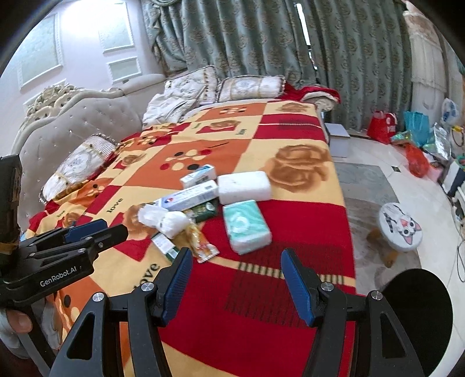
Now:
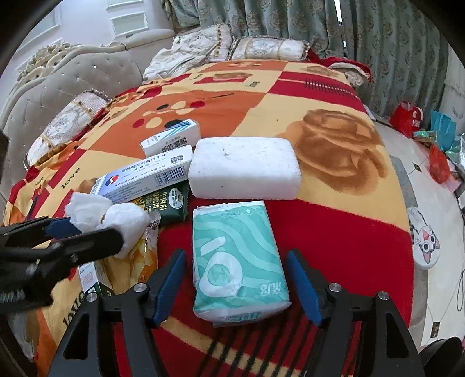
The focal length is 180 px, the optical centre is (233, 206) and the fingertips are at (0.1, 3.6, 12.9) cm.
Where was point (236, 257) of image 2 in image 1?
[245, 217]
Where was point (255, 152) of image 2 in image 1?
[248, 179]
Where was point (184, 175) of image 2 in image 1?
[214, 195]
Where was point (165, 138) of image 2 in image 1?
[196, 176]
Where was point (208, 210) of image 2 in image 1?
[230, 205]
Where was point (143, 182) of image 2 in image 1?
[191, 200]
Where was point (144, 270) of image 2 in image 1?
[198, 239]
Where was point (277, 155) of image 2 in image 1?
[259, 180]
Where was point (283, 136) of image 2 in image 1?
[262, 169]
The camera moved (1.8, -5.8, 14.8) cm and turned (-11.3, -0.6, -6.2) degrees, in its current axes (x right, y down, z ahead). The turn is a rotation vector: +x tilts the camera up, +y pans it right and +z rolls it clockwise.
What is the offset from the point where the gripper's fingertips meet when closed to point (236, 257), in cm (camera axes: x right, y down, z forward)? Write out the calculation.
In image 1: (245, 217)
Lens distortion: small
Without the rotation = (245, 217) rotated by (11.3, 0.6, 6.2) degrees = (248, 183)
Parallax in y = 183 - 257 = -74 px
Pixels from centre = 183 - 206 = -23 px
Depth = (focal length × move down - pixels from centre × move ahead) / parallax = (180 × (-5.8) - (-23) × 14.8) / (-74) = (-1044 - (-340.4)) / (-74) = -703.6 / (-74) = 9.5 cm
Right of the camera = (x - centre x) × depth / focal length = (236 - 233) × 9.5 / 180 = 0.2 cm
Down from the camera = (y - centre y) × depth / focal length = (257 - 206) × 9.5 / 180 = 2.7 cm
Offset = (right, down, depth) - fingertips = (0.2, 2.7, 9.5) - (0.1, 3.6, 12.9) = (0.1, -0.9, -3.4) cm
If I closed now, would that point be between the fingertips? maybe
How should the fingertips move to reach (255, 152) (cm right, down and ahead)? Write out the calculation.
In image 1: (248, 179)
Lens distortion: small
Without the rotation = (248, 179) rotated by (11.3, 0.6, 6.2) degrees = (256, 143)
Parallax in y = 143 - 152 = -9 px, too small to triangulate
Estimated depth ≈ 13.9 cm
Right of the camera ≈ 1.8 cm
Down from the camera ≈ -4.3 cm
Offset = (right, down, depth) - fingertips = (1.8, -4.3, 13.9) - (0.1, 3.6, 12.9) = (1.7, -7.9, 1.0) cm
If I closed now, would that point be between the fingertips? no
